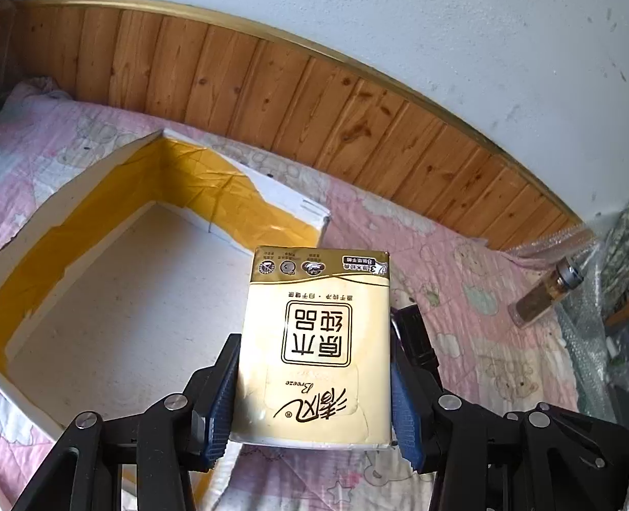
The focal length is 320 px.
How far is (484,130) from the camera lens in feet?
1.69

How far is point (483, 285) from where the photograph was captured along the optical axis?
570 millimetres

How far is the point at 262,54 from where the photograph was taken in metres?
0.44

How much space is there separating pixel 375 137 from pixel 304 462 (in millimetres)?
513

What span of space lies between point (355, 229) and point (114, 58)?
21.47 inches

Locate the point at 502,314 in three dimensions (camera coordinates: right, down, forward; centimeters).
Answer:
(36.8, 11.5, 53.2)

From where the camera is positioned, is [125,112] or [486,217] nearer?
[125,112]

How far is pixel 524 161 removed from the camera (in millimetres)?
554

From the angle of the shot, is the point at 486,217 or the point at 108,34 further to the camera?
the point at 486,217

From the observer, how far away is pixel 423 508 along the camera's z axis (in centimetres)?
26.2

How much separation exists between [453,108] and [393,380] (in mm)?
554

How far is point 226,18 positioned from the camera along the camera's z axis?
1.262 feet

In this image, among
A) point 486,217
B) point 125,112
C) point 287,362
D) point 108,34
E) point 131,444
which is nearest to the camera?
point 131,444

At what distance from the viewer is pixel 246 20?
39.5 cm

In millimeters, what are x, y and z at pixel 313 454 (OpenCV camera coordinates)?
(0, 200, 273)

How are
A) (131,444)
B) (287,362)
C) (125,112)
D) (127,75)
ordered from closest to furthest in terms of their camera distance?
(131,444) < (287,362) < (127,75) < (125,112)

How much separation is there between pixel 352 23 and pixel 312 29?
0.07 metres

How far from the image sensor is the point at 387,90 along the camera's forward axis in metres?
0.47

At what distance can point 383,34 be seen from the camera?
1.343ft

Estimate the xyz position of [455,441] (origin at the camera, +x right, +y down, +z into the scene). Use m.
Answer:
(0.032, 0.041, 0.056)

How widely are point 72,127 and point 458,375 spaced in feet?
2.51

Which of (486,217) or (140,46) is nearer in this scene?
(140,46)

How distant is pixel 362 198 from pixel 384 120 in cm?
15.3
